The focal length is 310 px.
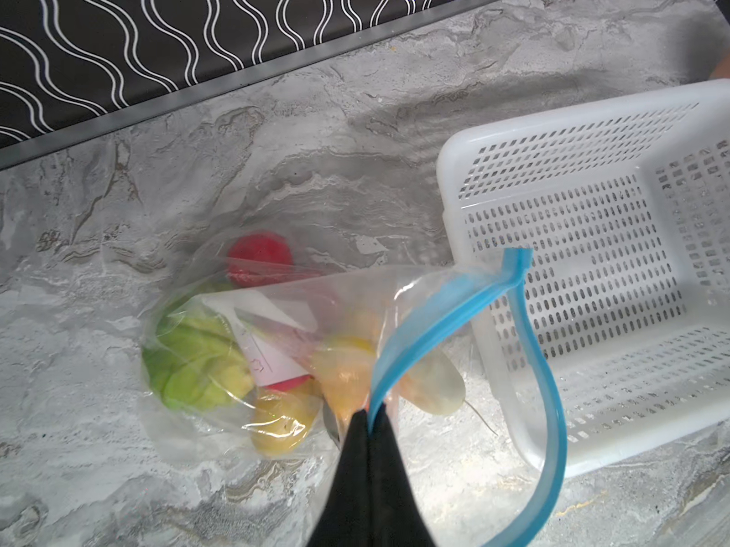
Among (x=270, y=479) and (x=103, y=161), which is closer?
(x=270, y=479)

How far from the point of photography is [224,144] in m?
0.343

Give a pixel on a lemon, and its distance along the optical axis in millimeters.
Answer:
(280,422), 257 millimeters

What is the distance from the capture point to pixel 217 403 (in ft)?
0.824

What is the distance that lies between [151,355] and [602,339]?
0.448 meters

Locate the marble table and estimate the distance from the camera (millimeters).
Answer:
(85, 473), 295 millimeters

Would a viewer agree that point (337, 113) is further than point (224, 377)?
Yes

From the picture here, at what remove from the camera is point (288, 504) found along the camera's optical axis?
30.5cm

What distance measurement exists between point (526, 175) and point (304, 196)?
25.0 centimetres

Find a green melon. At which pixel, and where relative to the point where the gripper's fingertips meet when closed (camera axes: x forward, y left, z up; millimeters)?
[190, 360], offset (144, 134, -16)

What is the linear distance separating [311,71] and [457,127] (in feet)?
0.626

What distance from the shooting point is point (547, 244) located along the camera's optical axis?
1.166 ft

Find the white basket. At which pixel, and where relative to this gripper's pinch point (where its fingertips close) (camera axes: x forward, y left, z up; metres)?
(607, 450), offset (0.132, -0.178, -0.076)

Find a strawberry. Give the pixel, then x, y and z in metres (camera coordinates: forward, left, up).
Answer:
(259, 249), at (0.290, 0.098, 0.022)

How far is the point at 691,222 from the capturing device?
345 millimetres

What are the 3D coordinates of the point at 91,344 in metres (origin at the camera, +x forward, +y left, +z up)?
(0.307, 0.264, -0.063)

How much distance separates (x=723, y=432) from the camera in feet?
1.143

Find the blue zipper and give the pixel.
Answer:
[441, 317]

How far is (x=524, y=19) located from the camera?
40.0 centimetres

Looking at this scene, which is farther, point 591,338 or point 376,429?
point 591,338

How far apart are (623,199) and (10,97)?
0.684m

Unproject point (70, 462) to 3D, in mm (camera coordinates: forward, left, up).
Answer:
(295, 265, -160)

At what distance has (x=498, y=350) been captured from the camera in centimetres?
23.4
